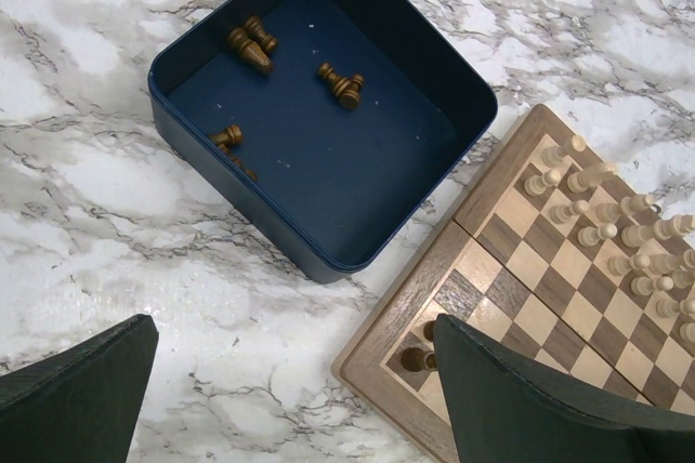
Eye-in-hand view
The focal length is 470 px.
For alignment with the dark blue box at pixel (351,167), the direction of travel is right.
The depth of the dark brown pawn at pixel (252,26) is fourteen inches.
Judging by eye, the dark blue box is fourteen inches from the camera.
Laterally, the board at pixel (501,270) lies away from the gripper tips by six inches to the right.
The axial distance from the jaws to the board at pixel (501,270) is six inches.
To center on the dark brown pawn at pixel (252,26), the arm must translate left.
